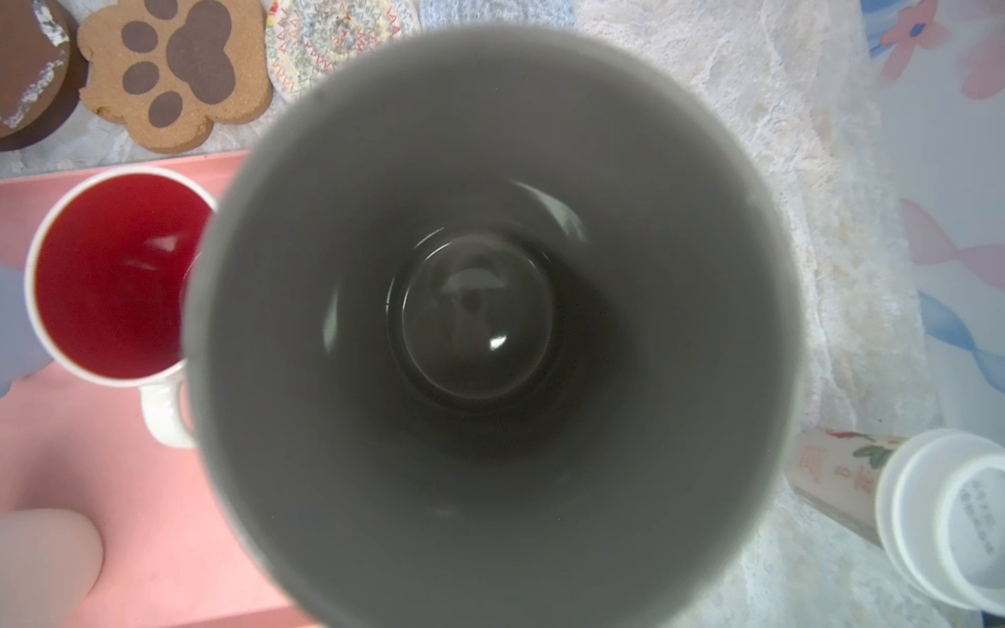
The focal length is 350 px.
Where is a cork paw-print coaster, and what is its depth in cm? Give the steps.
Position in the image: (176, 55)
Edge pixels: (90, 76), (267, 76)
Span in pixels = 267 - 90 = 177 px
Physical span ≈ 12.0 cm
Distance = focal length * physical span / span in pixels = 350 * 12.0 / 177 = 23.7 cm
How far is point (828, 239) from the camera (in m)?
0.242
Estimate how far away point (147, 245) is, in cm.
18.5
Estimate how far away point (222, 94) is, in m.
0.237
